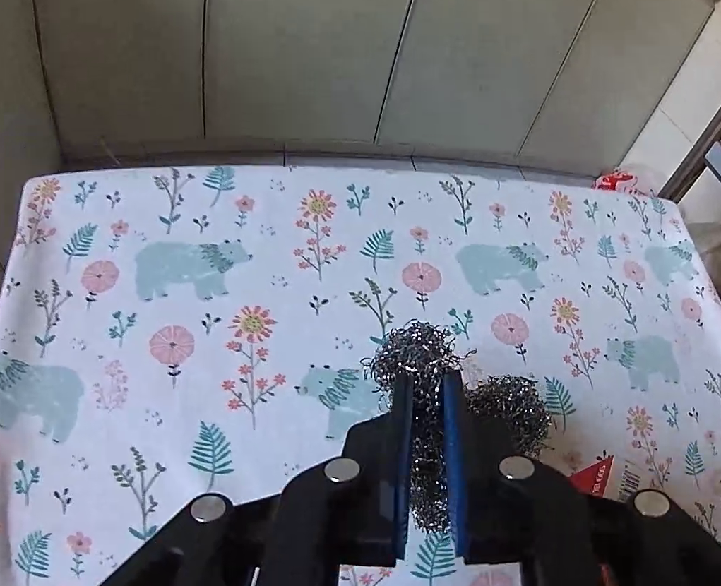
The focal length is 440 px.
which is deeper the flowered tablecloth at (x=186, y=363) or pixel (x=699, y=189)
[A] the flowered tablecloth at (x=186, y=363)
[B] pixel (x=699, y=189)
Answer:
B
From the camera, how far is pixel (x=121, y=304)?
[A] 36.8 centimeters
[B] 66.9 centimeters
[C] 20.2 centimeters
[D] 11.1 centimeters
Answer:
C
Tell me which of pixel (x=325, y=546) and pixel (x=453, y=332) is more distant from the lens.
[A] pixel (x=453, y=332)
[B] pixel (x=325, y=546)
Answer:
A
